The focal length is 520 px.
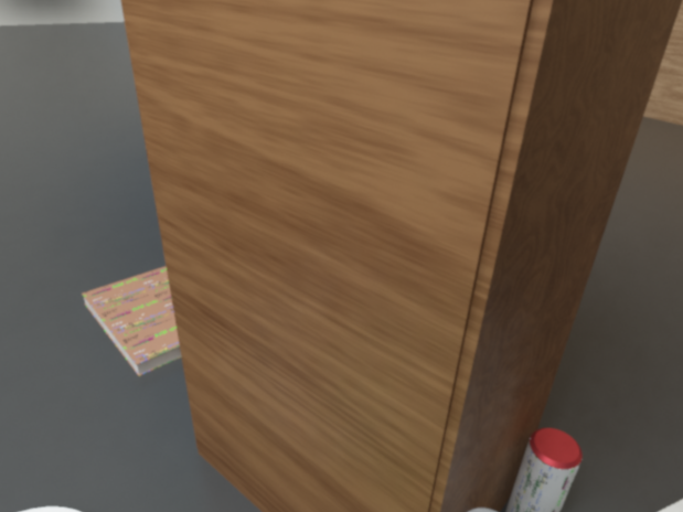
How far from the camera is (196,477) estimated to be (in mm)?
635

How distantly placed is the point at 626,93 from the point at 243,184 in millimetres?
273

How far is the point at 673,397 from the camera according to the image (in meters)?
0.777

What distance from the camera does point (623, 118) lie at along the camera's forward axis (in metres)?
0.365

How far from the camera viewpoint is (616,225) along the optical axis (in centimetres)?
131.2

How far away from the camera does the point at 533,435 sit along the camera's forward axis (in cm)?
53.8

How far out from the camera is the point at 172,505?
1.969 ft

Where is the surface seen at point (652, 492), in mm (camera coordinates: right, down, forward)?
(393, 299, 630)

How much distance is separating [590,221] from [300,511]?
39.7 cm

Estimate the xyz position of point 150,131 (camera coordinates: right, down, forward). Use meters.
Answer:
(-0.163, -0.106, 0.451)

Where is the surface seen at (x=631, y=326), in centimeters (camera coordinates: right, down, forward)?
(53.8, 13.0, 93.6)

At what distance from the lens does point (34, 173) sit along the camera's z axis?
146.9 centimetres

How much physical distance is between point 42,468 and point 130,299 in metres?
0.336

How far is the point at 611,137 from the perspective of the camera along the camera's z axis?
358 millimetres

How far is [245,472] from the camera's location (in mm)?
586
